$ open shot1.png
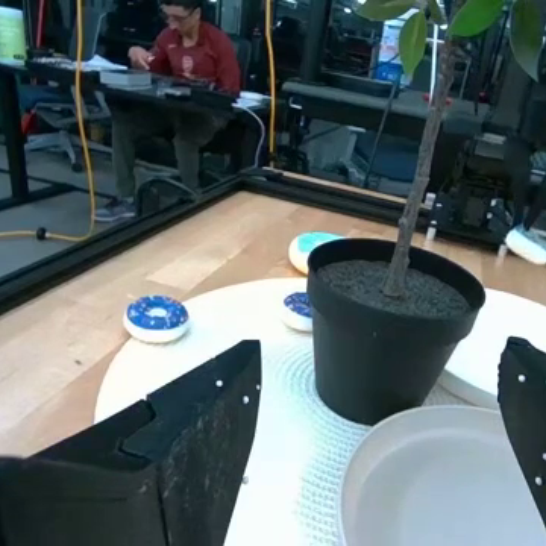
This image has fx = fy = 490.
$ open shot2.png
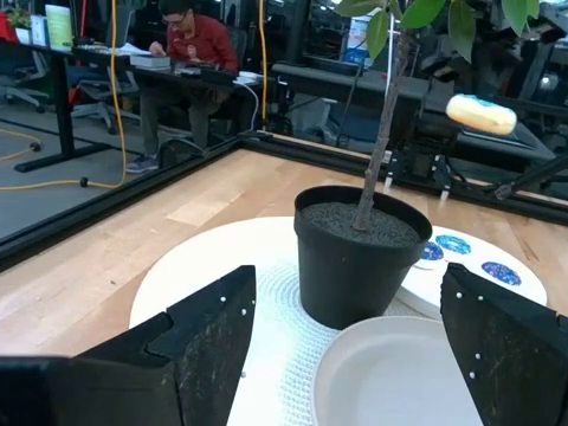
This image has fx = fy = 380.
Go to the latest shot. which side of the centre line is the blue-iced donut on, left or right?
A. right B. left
A
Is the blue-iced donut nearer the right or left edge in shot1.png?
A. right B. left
B
